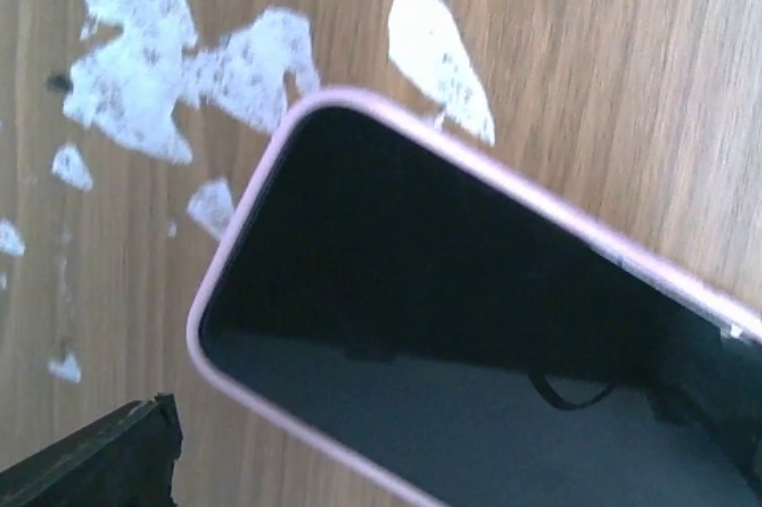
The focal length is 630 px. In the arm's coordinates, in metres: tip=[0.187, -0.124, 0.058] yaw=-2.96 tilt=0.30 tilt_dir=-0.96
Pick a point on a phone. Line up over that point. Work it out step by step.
Phone: at (433, 301)
Where the gripper would land: (493, 326)
Gap right in the picture ≈ -0.013 m
Gap up in the picture ≈ 0.006 m
Picture right, in the arm's axes = (cos(yaw), sin(yaw)) = (cos(-2.96), sin(-2.96)) = (-0.984, -0.181)
Picture up, in the arm's axes = (-sin(yaw), cos(yaw)) = (0.181, -0.984)
Move = gap right · picture right + gap up · picture up = -0.013 · (-0.984, -0.181) + 0.006 · (0.181, -0.984) = (0.014, -0.004) m
New position = tip + move = (0.187, -0.124) + (0.014, -0.004) = (0.201, -0.128) m
Distance to move = √(0.014² + (-0.004)²) = 0.015 m
Already lined up (within 0.02 m)? 0.015 < 0.02, so yes
